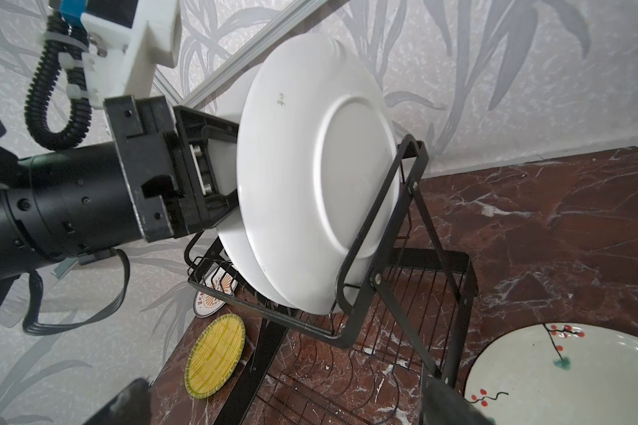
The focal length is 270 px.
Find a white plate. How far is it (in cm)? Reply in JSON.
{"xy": [316, 149], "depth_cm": 17.2}
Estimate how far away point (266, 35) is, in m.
0.535
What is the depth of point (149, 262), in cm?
80.8
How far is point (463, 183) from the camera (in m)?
0.523
